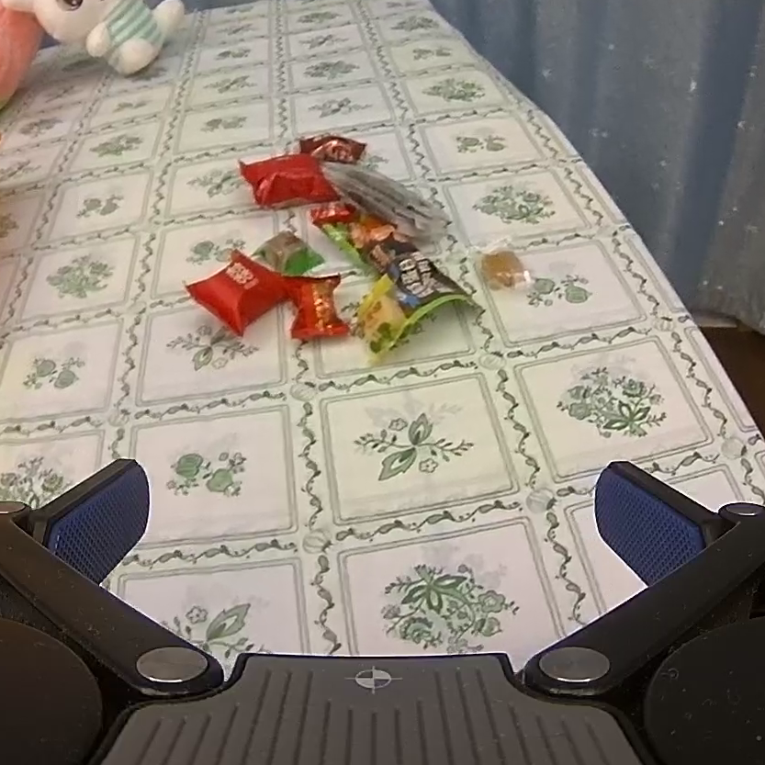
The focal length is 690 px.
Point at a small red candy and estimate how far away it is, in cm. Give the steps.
Position in the image: (243, 290)
Edges: (222, 268), (261, 316)
Size in the image = √((261 - 222)² + (316 - 268)²) = 62 px
Real size ≈ 3.5 cm
Depth = focal length · real size / size in the image = 690 · 3.5 / 62 = 39.0 cm
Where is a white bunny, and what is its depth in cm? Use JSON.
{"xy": [85, 4], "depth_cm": 63.2}
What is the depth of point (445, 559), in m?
0.276
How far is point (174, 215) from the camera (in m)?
0.485
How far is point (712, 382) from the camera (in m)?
0.326
